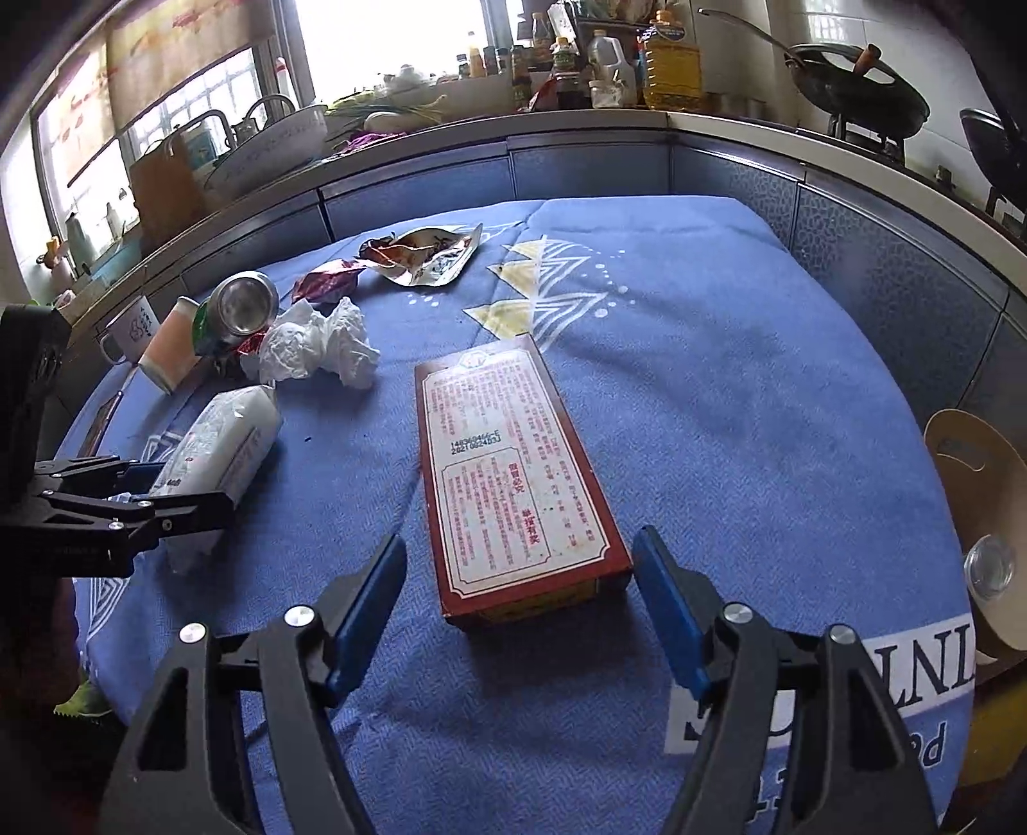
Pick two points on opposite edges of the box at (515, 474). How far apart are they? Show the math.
Real size ~ 5.6 cm
Edges: (425, 493), (587, 460)
Apparent size = sqrt((587 - 425)**2 + (493 - 460)**2) = 165 px
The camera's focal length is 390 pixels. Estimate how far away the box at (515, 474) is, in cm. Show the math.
Depth = focal length * real size / apparent size = 390 * 5.6 / 165 = 13.2 cm
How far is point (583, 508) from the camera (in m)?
0.12
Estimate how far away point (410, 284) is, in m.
0.29
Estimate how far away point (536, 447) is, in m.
0.14
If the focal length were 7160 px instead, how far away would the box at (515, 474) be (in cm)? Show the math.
Depth = focal length * real size / apparent size = 7160 * 5.6 / 165 = 243.0 cm
